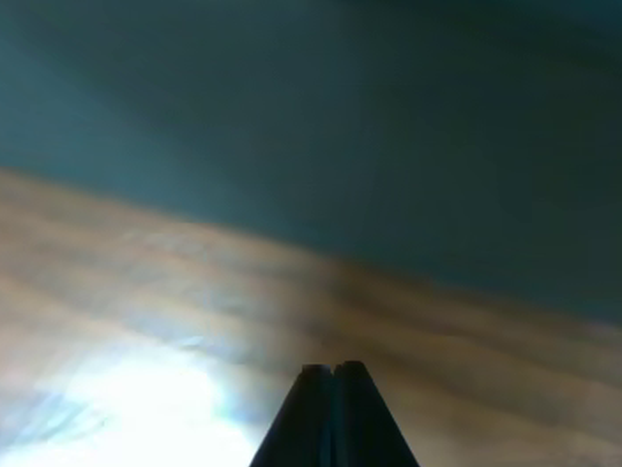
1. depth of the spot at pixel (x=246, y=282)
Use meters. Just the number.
0.139
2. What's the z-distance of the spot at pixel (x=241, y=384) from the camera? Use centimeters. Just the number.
13.8
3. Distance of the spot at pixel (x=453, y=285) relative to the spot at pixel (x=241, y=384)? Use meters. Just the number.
0.055
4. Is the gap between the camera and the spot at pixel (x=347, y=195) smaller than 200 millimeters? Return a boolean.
True
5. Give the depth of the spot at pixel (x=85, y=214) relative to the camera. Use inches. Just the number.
5.5
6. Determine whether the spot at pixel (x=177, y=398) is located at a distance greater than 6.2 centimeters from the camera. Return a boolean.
True
